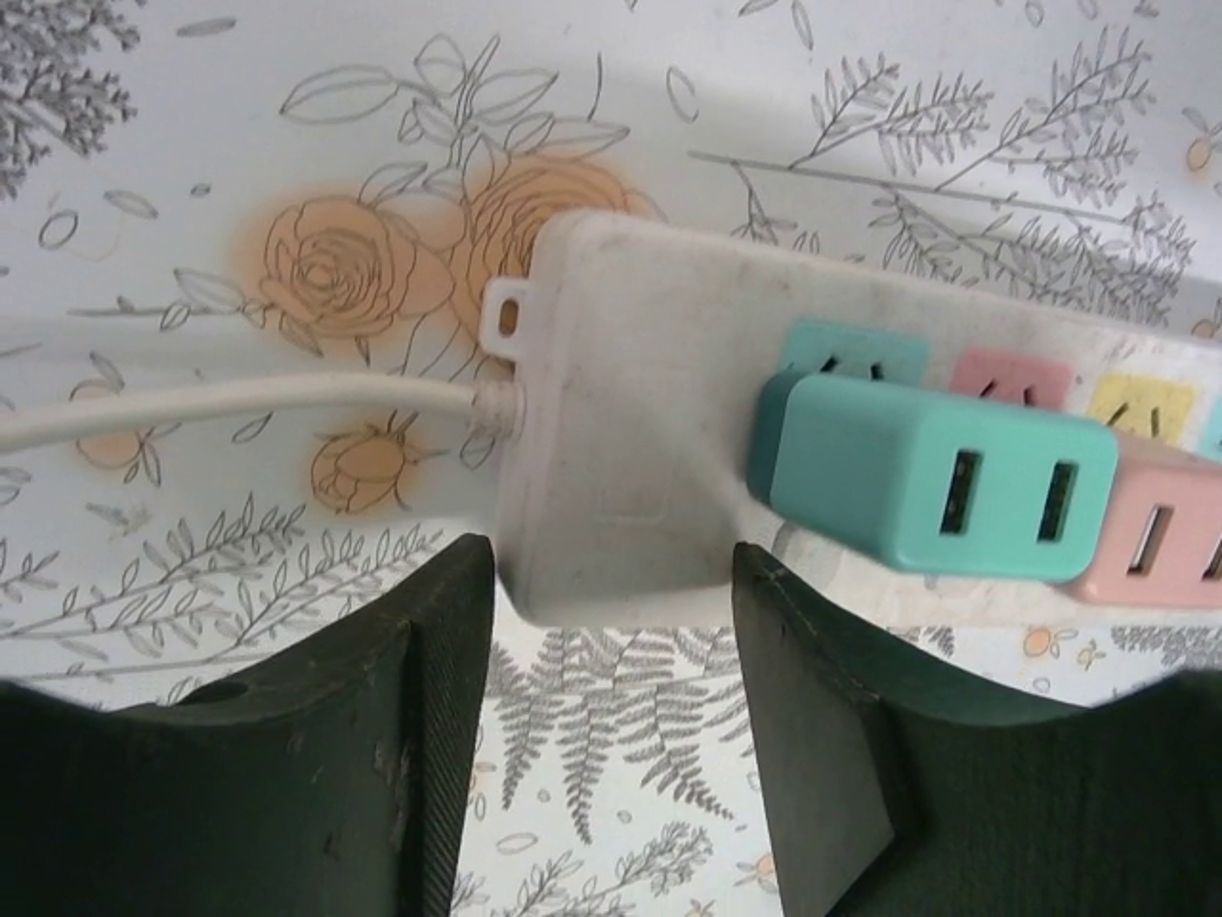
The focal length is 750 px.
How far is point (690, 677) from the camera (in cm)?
19.6
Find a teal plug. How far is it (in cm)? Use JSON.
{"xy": [936, 482], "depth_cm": 10.3}
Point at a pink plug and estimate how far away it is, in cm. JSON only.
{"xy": [1159, 539], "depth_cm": 12.2}
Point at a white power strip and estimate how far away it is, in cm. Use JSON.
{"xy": [652, 329], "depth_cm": 13.1}
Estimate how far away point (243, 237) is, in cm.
13.4
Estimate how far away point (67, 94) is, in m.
0.121
